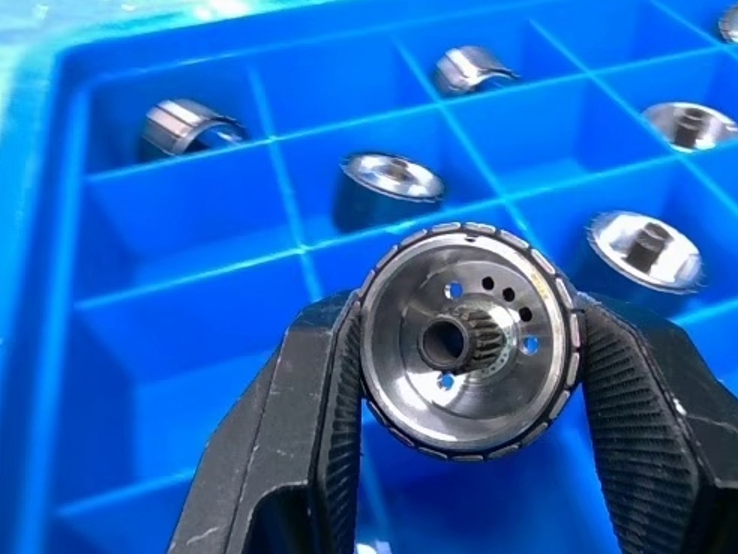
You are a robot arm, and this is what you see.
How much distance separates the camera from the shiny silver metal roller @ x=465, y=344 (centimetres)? approx. 9 centimeters
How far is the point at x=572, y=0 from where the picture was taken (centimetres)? approx. 22 centimeters
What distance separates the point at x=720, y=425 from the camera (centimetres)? approx. 6 centimeters
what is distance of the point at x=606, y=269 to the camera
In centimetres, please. approx. 15 centimeters
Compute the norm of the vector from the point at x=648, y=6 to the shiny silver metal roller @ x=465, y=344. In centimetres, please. approx. 21 centimeters
